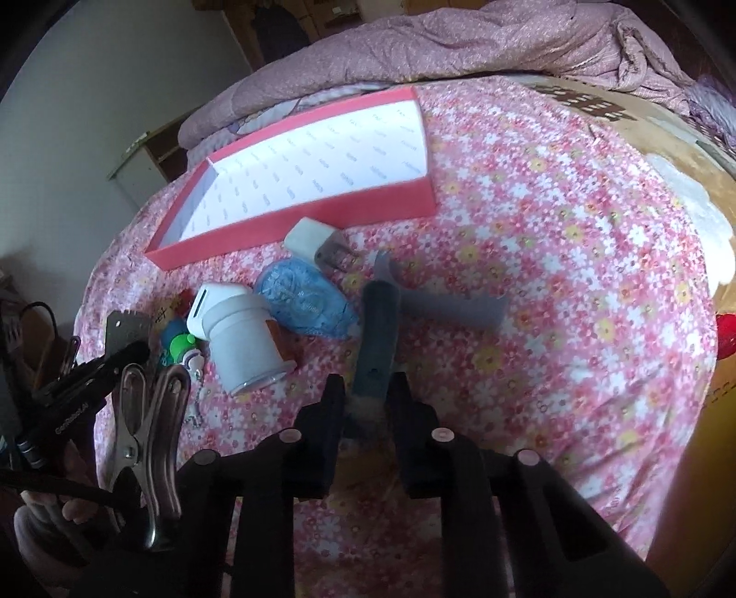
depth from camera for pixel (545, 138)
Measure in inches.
It's roughly 6.3 inches from the lens.
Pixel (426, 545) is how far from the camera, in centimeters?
That's 8.9 centimeters.
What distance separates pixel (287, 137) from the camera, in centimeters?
Close to 27.9 centimeters.
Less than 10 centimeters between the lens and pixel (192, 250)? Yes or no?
no
